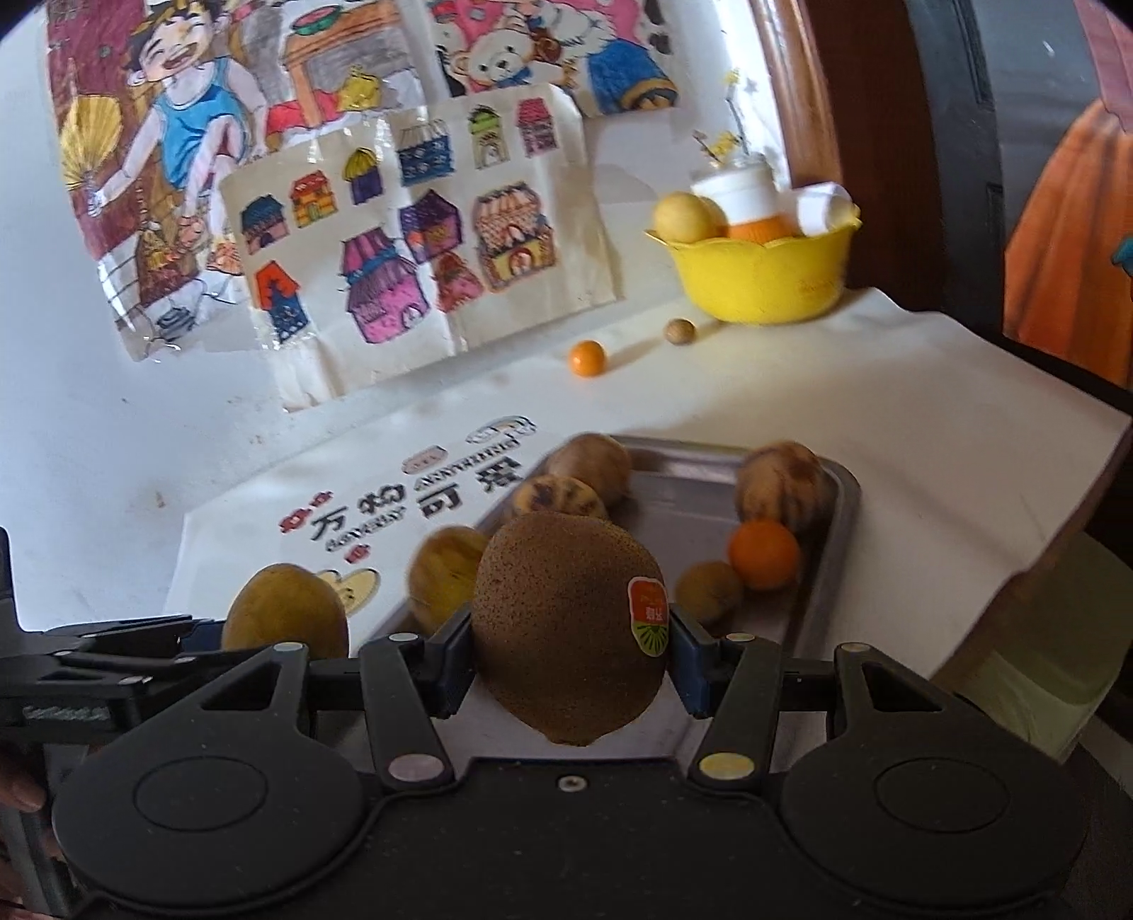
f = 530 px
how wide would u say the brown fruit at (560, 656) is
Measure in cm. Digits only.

3.6

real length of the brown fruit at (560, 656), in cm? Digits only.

5.8

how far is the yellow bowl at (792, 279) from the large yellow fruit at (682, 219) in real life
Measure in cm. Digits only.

11.2

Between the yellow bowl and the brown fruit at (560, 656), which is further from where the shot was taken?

yellow bowl

